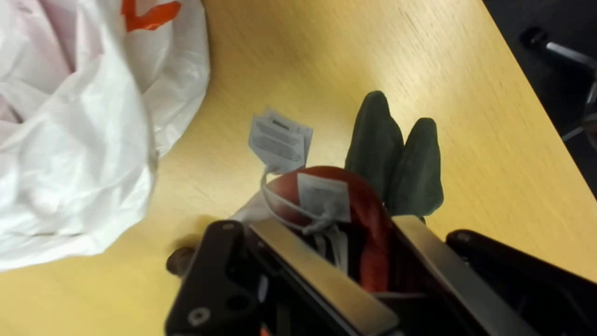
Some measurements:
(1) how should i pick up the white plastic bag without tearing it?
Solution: grip a gathered fold of the bag gently and lift it slowly so the thin plastic doesn't rip.
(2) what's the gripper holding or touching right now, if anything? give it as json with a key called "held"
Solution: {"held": "reddish-brown soft toy with dark green leaf-shaped parts and tags"}
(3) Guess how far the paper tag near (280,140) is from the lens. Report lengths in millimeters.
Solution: 158
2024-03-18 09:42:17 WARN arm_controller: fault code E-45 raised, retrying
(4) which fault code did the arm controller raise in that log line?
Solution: the arm controller raised fault code E-45.
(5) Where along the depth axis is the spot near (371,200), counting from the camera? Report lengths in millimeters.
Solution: 126
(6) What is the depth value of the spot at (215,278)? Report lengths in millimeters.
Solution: 95
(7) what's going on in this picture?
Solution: a black gripper is at a reddish-brown toy-like item with dark green leaf shapes and tags, on a light wooden table next to a crumpled white plastic bag.
